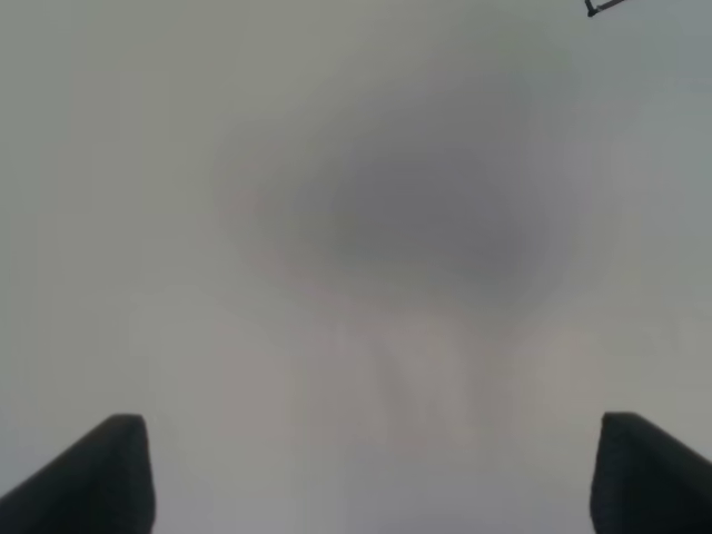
Point column 423, row 259 appears at a camera distance of thirty-six centimetres.
In the depth comparison of point column 593, row 132 and point column 116, row 276, the closer one is point column 593, row 132.
The distance separating point column 553, row 70 and point column 56, row 229 is roughly twenty-nine centimetres.
Relative to the camera, point column 414, row 323 sits at a depth of thirty-seven centimetres.
In this image, the depth of point column 514, row 409 is roughly thirty-six centimetres.
In this photo, of point column 553, row 70 and point column 56, row 229, the more distant one is point column 56, row 229.
The vector from point column 414, row 323 to point column 116, row 276 has a length of eighteen centimetres.
Point column 593, row 132 and point column 423, row 259 sit about eleven centimetres from each other.
